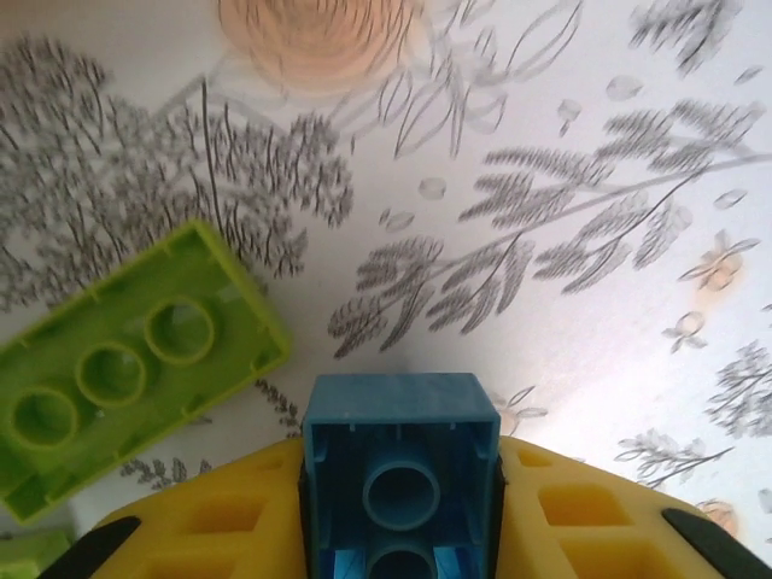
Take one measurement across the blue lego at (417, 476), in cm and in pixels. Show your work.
True span ≈ 3.1 cm
Edges: (303, 476), (495, 476)
Apparent span = 495 - 303 = 192 px
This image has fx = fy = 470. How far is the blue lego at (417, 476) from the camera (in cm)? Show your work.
Distance = focal length × true span / apparent span = 470 × 3.1 / 192 = 7.6 cm
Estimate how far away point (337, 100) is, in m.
0.098
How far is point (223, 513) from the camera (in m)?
0.071
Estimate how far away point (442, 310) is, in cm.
10.7
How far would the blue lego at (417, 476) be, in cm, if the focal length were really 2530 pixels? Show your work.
Distance = focal length × true span / apparent span = 2530 × 3.1 / 192 = 40.8 cm
